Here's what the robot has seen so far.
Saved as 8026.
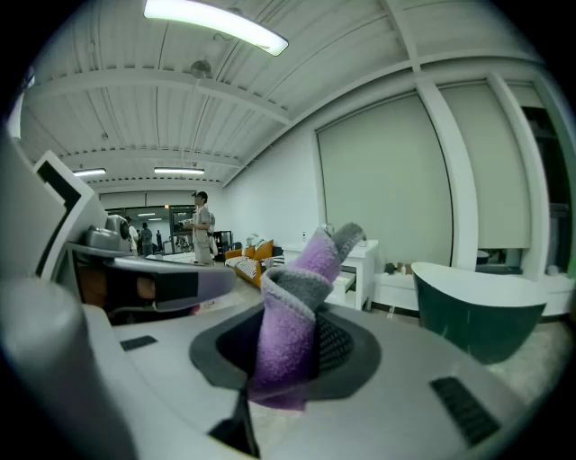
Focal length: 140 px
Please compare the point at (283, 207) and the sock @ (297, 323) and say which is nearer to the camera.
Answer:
the sock @ (297, 323)
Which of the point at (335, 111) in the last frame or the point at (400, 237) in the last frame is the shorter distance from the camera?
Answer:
the point at (400, 237) in the last frame
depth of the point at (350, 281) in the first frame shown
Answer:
103 cm
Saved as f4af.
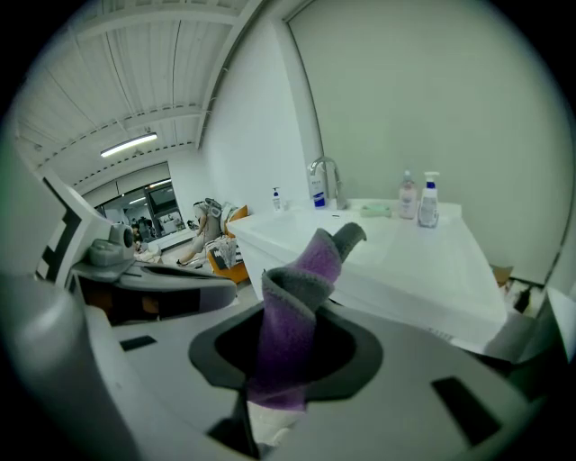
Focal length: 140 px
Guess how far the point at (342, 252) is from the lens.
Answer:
10 cm
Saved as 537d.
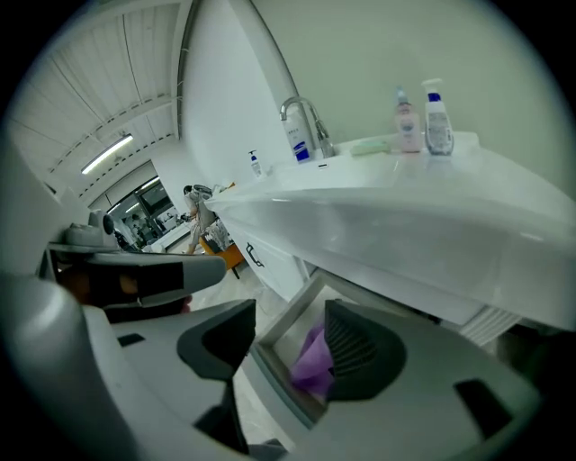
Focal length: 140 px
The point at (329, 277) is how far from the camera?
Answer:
29 cm
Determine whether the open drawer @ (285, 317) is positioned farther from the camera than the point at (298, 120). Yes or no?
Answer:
no
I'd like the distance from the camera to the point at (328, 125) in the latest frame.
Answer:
61 cm
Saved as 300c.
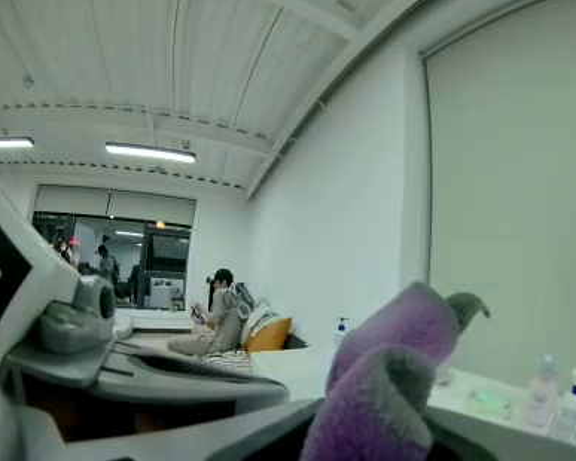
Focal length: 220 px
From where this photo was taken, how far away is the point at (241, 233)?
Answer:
454 cm
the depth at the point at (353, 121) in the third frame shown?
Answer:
52 cm
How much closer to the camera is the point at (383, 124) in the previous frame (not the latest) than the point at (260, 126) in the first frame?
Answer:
170 cm
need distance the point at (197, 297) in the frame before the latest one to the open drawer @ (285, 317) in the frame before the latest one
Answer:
149 cm
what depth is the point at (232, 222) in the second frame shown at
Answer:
78 cm
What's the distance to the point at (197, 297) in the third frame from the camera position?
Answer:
124 cm
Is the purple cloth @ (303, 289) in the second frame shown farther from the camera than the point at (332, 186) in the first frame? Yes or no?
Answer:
no
